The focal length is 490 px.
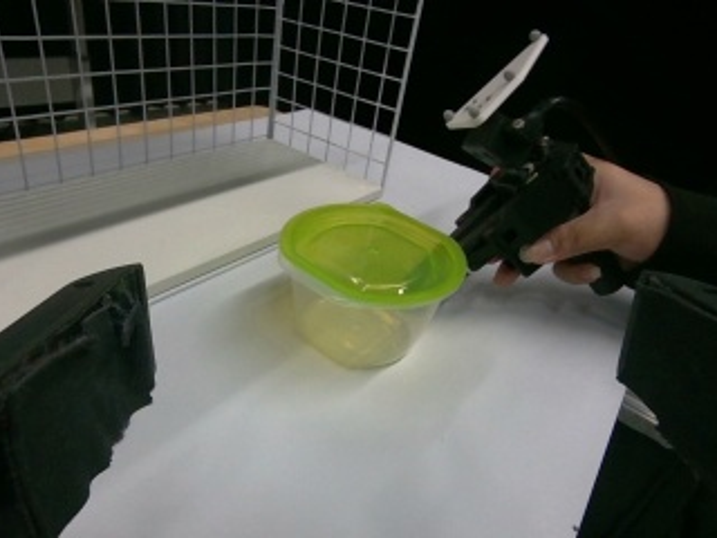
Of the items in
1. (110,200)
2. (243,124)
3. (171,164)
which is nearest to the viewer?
(110,200)

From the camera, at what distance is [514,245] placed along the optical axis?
309mm

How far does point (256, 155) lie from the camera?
49.1 centimetres

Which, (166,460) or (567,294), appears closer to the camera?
(166,460)

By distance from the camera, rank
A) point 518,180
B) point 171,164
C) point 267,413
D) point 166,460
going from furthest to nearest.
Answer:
point 171,164 → point 518,180 → point 267,413 → point 166,460

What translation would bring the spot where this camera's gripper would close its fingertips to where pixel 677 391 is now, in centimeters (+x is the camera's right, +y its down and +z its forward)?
(4.6, 1.2, -3.4)

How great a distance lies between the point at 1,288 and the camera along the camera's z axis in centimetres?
26.1

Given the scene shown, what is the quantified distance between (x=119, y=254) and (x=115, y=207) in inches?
2.61

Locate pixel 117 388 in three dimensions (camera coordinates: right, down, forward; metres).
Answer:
(-0.039, 0.019, 0.077)

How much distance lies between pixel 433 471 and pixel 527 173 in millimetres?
183

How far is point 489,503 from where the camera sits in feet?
0.732

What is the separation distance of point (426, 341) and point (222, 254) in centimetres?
14.9

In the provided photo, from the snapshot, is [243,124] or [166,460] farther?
[243,124]

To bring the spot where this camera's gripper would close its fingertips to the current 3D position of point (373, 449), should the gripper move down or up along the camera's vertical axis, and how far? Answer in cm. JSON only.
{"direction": "down", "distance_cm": 8.0}

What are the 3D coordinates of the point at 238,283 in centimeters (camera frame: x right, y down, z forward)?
(-8.2, 1.0, 32.9)

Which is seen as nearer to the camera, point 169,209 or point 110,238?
point 110,238

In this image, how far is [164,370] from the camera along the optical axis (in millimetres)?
253

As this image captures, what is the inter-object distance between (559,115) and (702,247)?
0.119 metres

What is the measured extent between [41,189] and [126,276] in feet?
1.138

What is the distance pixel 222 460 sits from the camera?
215mm

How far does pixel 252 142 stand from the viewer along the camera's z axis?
0.521 meters

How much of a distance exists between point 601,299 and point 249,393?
296 mm

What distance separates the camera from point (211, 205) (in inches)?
15.17

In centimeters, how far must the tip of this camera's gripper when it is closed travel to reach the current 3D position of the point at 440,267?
17.2

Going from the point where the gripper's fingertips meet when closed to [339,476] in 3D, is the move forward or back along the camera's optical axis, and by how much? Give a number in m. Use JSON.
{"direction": "forward", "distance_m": 0.107}

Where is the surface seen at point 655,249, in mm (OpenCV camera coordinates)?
(185, -12, 309)

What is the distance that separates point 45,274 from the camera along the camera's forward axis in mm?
278
